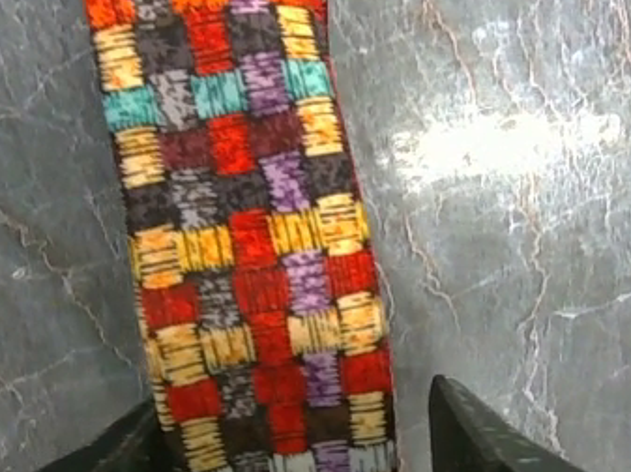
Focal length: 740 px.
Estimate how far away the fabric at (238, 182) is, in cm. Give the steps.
Physical span ≈ 3.2 cm
Edges: (126, 202), (351, 163)
Apparent span = √((351 - 126)² + (202 - 163)²) = 228 px
Distance = focal length × physical span / apparent span = 740 × 3.2 / 228 = 10.4 cm
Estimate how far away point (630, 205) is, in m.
0.146
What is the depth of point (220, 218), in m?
0.104
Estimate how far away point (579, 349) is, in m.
0.159
